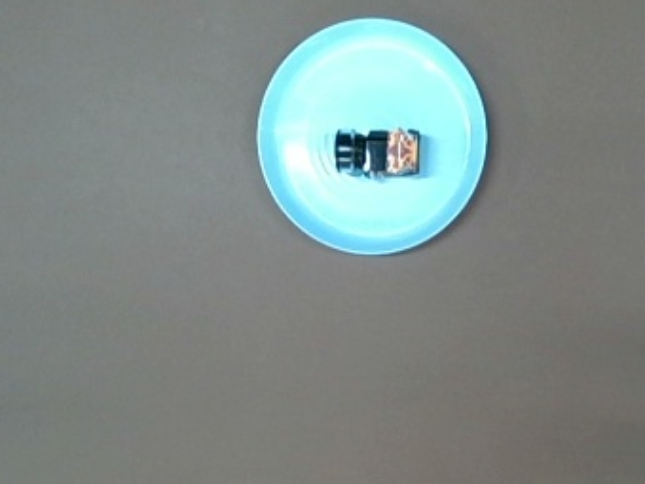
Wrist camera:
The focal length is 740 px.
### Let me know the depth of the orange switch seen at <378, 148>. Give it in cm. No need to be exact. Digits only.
59

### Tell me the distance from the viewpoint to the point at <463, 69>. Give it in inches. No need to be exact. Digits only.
23

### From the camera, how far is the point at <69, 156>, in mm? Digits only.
677

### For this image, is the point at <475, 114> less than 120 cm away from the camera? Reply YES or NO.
YES

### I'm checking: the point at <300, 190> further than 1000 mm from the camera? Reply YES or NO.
NO

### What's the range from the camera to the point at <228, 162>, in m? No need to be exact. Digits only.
0.65

